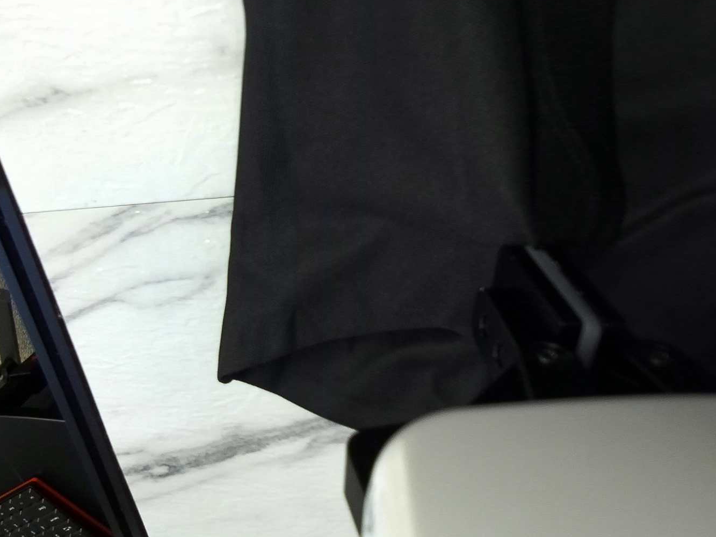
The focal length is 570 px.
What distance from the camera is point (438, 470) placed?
71 mm

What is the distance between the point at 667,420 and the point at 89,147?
8.37 inches

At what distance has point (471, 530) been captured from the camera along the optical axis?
6.5cm

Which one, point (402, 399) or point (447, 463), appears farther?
point (402, 399)

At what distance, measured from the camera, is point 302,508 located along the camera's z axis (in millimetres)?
329

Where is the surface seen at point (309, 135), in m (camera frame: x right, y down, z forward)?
(-0.018, -0.049, 0.208)

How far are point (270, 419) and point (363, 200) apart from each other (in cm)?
13.8

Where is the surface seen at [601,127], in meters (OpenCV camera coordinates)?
(0.086, -0.050, 0.212)

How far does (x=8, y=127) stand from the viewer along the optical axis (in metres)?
0.211

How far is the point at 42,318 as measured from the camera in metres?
0.267

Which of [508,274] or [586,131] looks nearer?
[508,274]

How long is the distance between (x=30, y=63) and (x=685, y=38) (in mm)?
229

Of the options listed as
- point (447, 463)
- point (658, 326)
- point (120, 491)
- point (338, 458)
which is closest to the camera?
point (447, 463)

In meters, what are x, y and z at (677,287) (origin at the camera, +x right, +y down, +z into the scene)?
(0.126, 0.008, 0.240)

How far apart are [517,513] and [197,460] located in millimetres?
277

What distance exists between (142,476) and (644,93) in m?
0.306

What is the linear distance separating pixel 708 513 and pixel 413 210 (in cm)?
15.8

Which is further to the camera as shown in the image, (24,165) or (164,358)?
(164,358)

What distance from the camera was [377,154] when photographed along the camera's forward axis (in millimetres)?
210

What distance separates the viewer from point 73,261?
24.2 cm

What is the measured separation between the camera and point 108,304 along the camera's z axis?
10.01 inches

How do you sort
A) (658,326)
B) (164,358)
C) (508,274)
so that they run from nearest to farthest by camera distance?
(508,274)
(658,326)
(164,358)

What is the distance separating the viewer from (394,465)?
7.3 centimetres
